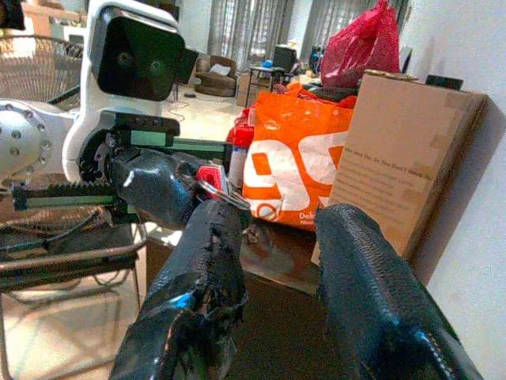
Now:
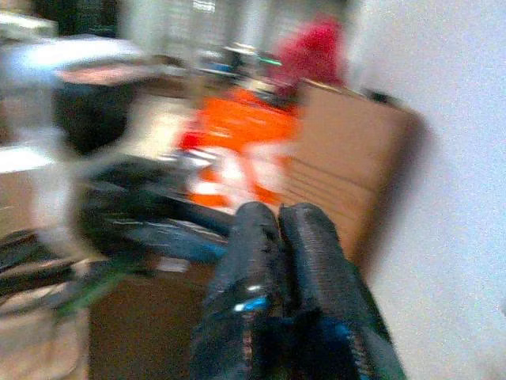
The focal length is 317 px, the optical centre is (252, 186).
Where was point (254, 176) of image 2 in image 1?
[304, 167]
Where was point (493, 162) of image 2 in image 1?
out of view
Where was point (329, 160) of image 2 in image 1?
[384, 149]
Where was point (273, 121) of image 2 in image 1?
[323, 112]
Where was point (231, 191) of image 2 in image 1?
[280, 184]
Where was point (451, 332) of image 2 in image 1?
out of view
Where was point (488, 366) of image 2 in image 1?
out of view
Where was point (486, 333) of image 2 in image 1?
out of view
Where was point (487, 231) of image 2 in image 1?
out of view
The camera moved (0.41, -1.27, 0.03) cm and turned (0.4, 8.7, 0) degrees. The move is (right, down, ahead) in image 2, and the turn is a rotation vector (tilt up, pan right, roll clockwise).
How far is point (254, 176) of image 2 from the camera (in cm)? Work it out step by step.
In image 1: (304, 167)
Lens distortion: small
With the camera's turn undone = (304, 167) rotated by (-0.4, -8.7, 0) degrees = (255, 169)
Disparity in y = 169 - 176 = -7 px, too small to triangulate
Depth ≈ 72.7 cm
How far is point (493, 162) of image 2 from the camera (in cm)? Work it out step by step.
In image 1: out of view, so can't triangulate
Depth ≈ 34.5 cm
